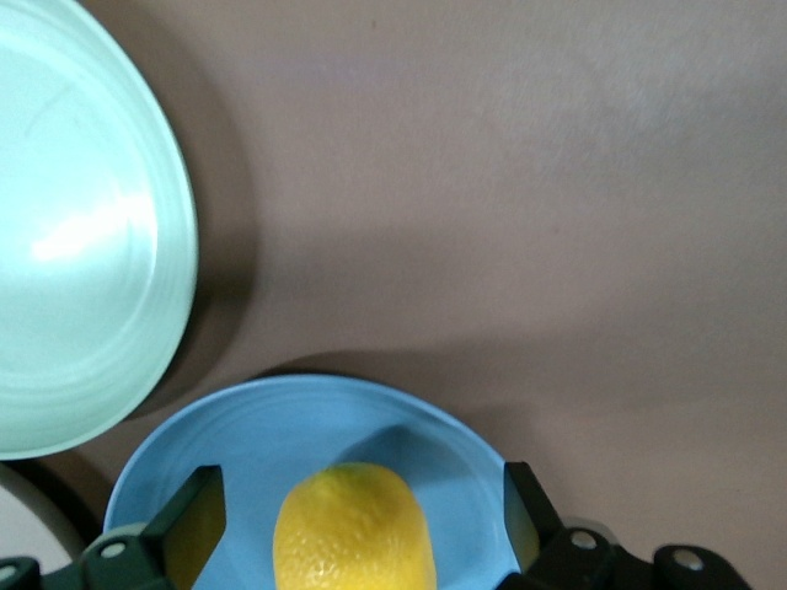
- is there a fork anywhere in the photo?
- no, there isn't
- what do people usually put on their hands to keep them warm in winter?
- gloves or mittens
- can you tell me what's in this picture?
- a robot gripper is reaching over a yellow lemon on a blue plate, with a pale green plate and part of a whitish round object nearby on a plain surface.
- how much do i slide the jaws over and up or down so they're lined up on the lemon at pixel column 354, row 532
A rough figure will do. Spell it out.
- Zero centimetres left, two centimetres down.
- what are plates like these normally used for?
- serving food
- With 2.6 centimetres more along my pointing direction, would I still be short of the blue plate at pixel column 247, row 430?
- Yes.
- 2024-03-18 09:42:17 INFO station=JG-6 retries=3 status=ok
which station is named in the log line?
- JG-6
